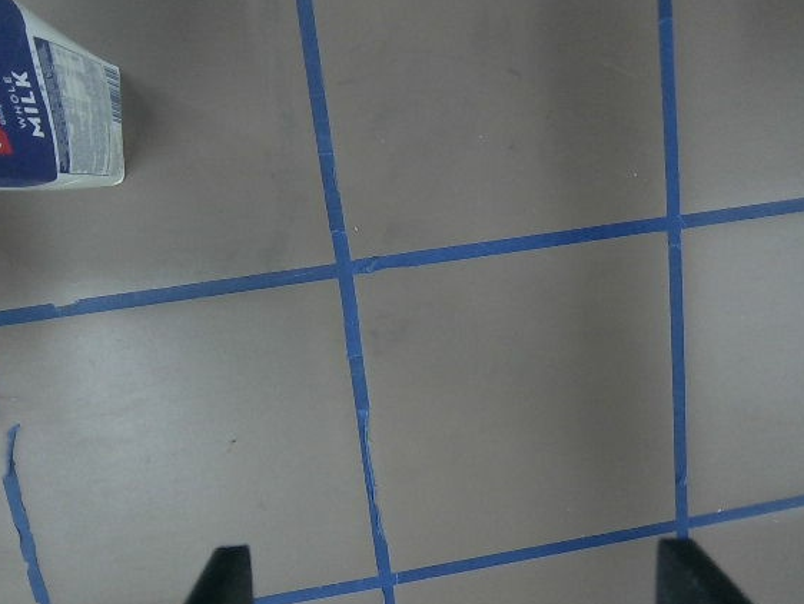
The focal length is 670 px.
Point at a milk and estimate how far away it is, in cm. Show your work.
Pixel: (36, 112)
Edges: (32, 13), (32, 188)
Size in the image = 188 - 13 = 175 px
Real size: about 8.1 cm
Depth = focal length * real size / size in the image = 670 * 8.1 / 175 = 31.0 cm
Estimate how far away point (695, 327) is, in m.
0.495
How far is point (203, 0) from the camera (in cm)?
40.7
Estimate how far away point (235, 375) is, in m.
0.459
